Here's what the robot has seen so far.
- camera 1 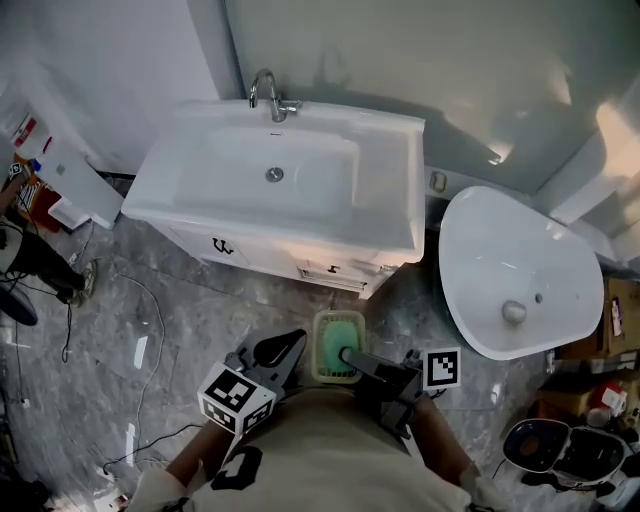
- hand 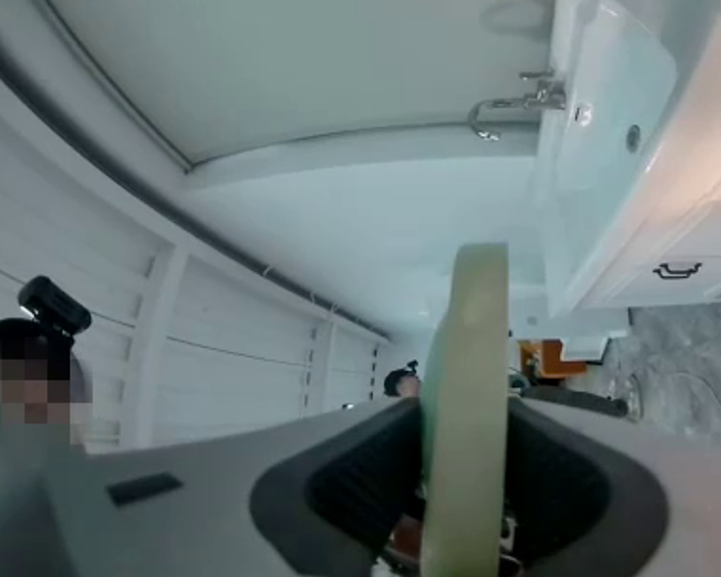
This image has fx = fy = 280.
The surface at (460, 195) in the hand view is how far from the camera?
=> 109 centimeters or so.
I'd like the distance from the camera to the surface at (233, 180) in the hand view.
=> It's about 132 centimeters away.
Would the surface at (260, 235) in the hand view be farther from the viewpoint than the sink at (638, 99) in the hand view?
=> Yes
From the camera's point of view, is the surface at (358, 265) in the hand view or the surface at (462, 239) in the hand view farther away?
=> The surface at (358, 265) in the hand view is the more distant one.
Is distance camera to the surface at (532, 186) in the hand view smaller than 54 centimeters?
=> No
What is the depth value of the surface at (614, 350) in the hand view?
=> Roughly 156 centimeters.
